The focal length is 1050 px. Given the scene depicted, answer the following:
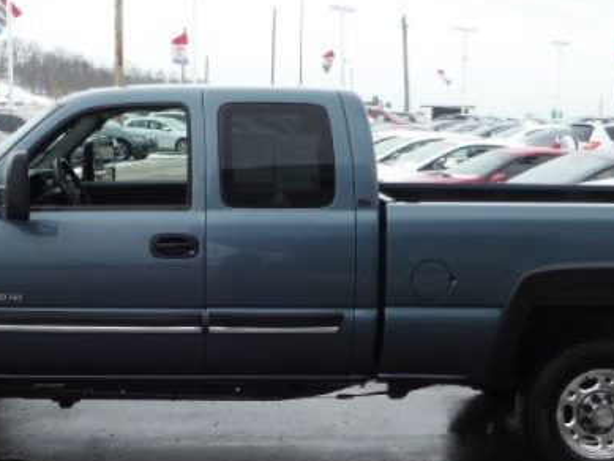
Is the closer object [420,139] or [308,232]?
[308,232]

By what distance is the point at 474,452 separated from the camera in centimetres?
628

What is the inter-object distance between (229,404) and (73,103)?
2615 mm

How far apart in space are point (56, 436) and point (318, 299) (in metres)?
2.05

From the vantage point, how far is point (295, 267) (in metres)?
5.27

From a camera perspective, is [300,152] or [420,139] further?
[420,139]

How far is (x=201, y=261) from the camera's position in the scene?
17.2ft

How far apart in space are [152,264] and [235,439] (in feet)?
5.34

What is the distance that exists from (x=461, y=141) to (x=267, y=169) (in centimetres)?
1307

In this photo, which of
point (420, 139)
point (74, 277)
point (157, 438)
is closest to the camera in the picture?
point (74, 277)

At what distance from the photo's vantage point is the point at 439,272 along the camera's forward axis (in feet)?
17.6

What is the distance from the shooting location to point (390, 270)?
5.33 meters

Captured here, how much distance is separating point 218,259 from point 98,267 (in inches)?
23.7

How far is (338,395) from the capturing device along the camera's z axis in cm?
589

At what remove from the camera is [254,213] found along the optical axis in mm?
5299

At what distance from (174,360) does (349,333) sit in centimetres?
90

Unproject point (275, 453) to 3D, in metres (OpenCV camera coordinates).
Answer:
(-0.19, 1.30, 6.12)

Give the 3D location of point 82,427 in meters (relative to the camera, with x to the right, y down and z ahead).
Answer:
(-1.40, 1.23, 6.48)

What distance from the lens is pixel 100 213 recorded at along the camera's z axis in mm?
5290

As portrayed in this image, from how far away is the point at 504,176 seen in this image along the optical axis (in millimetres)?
14633

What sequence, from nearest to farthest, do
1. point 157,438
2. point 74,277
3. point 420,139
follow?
point 74,277 → point 157,438 → point 420,139

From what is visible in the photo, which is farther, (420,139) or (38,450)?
(420,139)

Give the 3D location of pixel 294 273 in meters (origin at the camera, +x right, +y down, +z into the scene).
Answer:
(-0.07, 0.22, 5.28)
